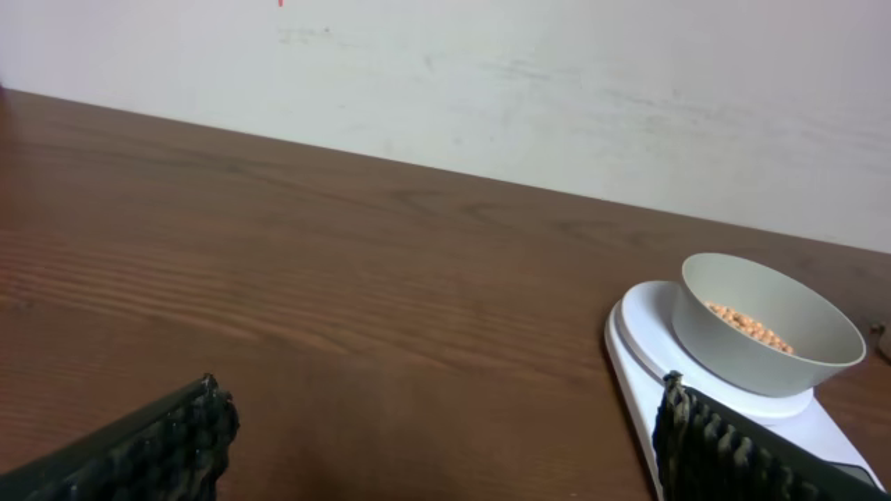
Lining my fingers up with the scale at [648, 354] takes a sideways move of 0.142m right.
The axial distance from the jaws to the bowl at [728, 280] is 0.247m.
Relative to the gripper, the bowl at [728, 280] is on the right.
